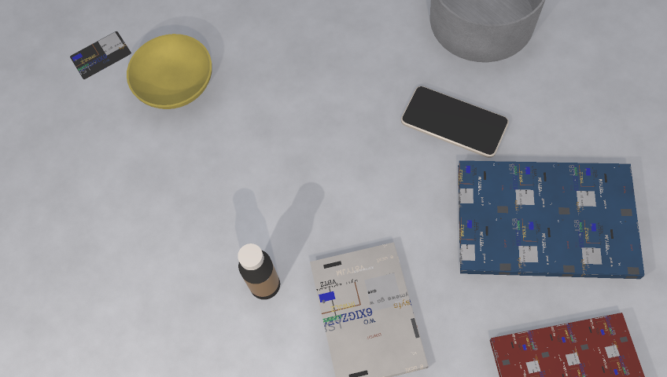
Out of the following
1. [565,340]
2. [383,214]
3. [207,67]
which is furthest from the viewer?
[207,67]

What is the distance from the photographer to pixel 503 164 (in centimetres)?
103.5

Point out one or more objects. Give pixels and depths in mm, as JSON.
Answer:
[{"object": "bowl", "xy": [169, 71], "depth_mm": 1147}]

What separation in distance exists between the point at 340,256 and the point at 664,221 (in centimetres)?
44.6

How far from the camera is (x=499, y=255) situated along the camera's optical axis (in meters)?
0.982

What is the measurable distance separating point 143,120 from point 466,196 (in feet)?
1.636

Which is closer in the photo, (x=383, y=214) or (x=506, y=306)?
(x=506, y=306)

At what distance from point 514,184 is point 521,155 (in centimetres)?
5.7

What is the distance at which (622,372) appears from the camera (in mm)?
912

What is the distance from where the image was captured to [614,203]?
100.2 cm

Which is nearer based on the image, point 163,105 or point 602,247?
point 602,247

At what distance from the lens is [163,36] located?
3.723 ft

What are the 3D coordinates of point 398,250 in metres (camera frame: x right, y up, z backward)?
(0.090, -0.086, -1.010)

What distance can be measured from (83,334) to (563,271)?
0.648 meters

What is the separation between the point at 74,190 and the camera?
1077 millimetres

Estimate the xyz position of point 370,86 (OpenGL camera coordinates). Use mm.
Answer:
(56, 157, -1120)

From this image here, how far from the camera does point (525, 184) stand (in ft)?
3.349

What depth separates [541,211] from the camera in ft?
3.292
